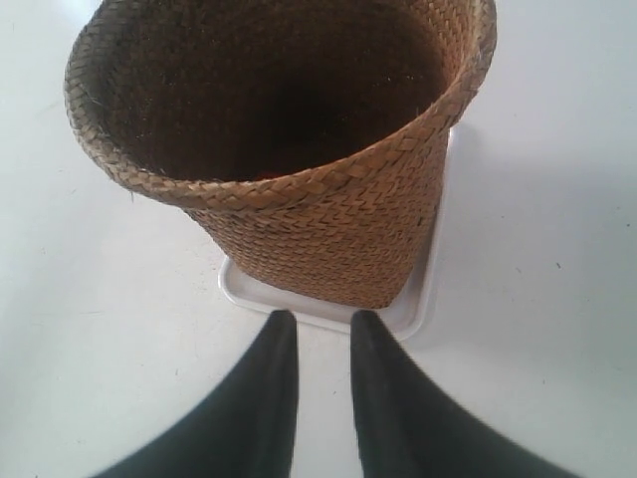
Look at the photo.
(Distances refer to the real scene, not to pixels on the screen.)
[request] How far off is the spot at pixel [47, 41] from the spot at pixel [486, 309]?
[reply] 725 mm.
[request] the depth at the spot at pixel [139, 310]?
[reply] 482 mm.
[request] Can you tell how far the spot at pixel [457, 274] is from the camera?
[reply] 457 mm.
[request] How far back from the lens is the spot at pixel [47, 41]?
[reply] 746 mm.
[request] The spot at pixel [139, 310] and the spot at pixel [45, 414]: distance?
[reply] 117 mm.
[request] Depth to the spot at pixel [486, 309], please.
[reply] 436 mm.
